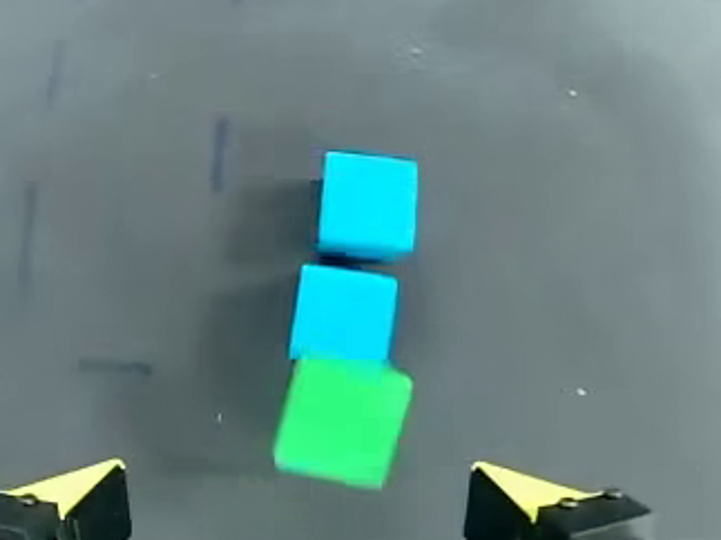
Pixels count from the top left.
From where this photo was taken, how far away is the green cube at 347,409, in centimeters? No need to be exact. The camera is 11 centimeters from the green cube at 347,409.
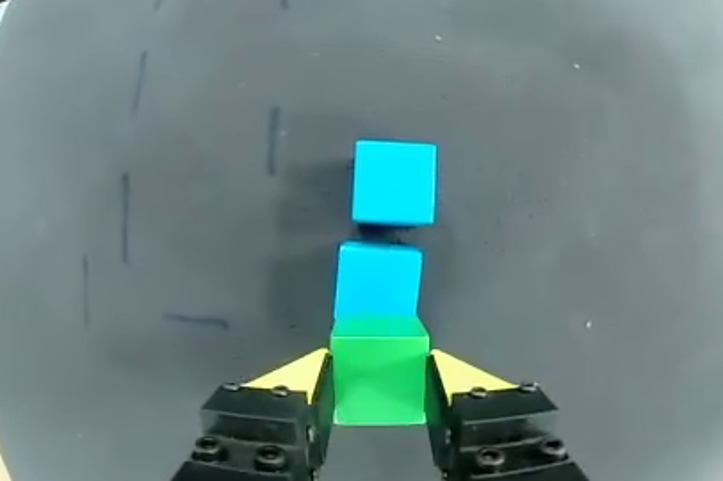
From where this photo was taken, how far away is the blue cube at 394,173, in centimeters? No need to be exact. The camera is 14 centimeters from the blue cube at 394,173.
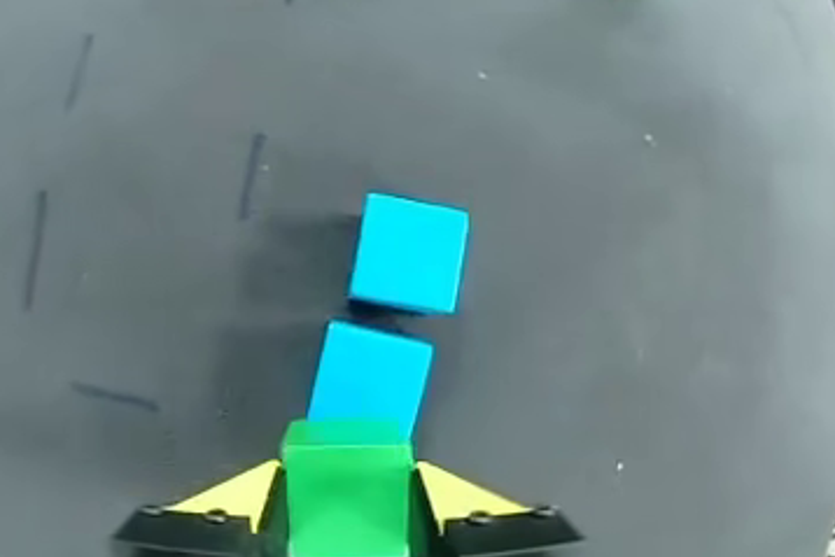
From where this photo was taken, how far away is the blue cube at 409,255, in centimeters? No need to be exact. The camera is 14 centimeters from the blue cube at 409,255.
